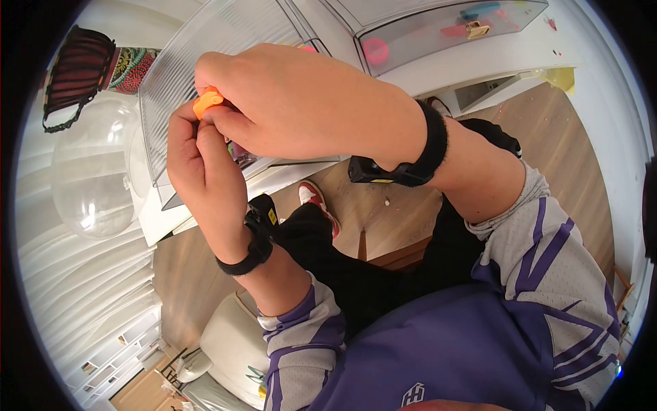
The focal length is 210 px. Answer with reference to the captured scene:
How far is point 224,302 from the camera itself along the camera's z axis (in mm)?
905

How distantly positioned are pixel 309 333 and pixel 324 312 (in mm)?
47

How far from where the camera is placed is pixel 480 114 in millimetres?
785

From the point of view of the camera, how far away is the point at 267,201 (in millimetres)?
271

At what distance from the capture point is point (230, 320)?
0.823 m

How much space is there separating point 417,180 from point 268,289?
23.1 cm

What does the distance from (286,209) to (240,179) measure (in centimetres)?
94.5

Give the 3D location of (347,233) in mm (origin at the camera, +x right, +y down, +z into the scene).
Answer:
(49, 122, 1055)

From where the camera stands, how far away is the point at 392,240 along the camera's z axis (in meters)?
1.004

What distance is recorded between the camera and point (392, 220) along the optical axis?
98.6 cm

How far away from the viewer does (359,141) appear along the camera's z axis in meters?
0.131

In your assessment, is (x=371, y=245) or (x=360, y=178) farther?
(x=371, y=245)

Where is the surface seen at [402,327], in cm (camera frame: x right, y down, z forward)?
(10.2, 18.7, 28.7)

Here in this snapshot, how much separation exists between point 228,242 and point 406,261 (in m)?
0.489

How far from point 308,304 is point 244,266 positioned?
0.477 ft

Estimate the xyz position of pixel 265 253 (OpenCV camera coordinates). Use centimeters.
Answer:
(-9.1, 5.5, 24.8)

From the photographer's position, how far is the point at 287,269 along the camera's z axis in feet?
0.975

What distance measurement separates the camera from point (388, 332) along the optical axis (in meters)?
0.295

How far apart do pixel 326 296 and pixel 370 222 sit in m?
0.682
